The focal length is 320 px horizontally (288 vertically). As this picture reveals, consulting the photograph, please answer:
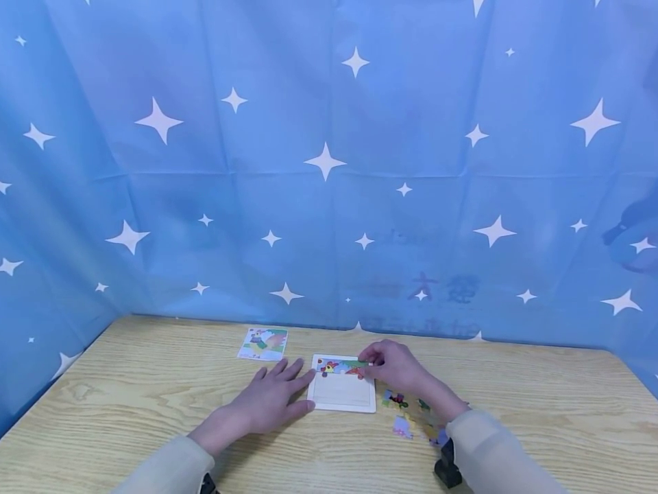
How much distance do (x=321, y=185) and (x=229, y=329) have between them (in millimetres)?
364

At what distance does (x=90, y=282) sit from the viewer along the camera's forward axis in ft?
1.899

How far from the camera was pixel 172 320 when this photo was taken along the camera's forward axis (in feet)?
2.160

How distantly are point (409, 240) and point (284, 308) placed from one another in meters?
0.280

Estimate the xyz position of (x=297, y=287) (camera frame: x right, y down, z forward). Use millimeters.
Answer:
(-58, 83, 599)

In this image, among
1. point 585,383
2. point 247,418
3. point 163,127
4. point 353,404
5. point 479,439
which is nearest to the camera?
point 479,439

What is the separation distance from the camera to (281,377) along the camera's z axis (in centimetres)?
51.4

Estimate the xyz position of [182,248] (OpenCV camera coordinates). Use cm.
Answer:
(-25.4, 0.2, 57.0)

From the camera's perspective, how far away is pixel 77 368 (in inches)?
21.70

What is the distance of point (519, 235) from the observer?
0.523m

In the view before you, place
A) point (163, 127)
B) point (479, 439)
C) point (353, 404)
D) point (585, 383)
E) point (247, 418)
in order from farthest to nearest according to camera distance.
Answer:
1. point (585, 383)
2. point (353, 404)
3. point (163, 127)
4. point (247, 418)
5. point (479, 439)

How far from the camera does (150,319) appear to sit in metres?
0.658

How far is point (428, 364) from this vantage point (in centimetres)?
57.9

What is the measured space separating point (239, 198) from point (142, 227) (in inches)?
6.62

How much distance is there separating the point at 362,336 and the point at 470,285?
232mm

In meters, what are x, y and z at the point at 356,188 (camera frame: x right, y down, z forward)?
(0.043, -0.103, 0.511)

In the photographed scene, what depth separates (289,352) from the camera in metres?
0.601

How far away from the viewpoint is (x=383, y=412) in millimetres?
498

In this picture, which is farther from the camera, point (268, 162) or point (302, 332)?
point (302, 332)

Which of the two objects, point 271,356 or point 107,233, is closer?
point 107,233

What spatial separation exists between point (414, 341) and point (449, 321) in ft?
0.266

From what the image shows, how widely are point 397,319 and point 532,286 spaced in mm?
249

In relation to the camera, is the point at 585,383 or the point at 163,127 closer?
the point at 163,127
